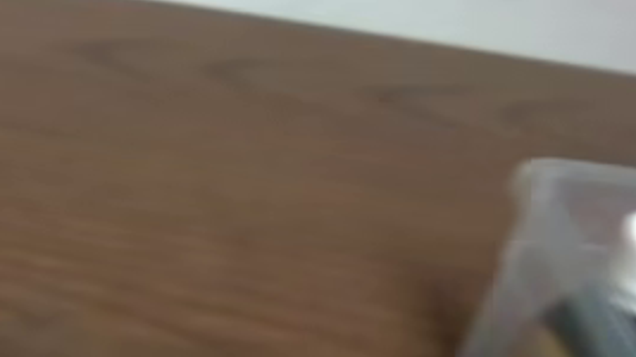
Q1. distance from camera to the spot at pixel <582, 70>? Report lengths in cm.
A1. 67.4

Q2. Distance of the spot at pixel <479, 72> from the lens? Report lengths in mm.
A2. 623

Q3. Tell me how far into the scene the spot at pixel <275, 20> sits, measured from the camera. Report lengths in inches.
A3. 24.1

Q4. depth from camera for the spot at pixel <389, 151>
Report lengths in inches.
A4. 19.3

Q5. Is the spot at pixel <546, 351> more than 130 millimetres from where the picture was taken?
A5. yep

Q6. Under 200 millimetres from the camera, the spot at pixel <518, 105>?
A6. nope

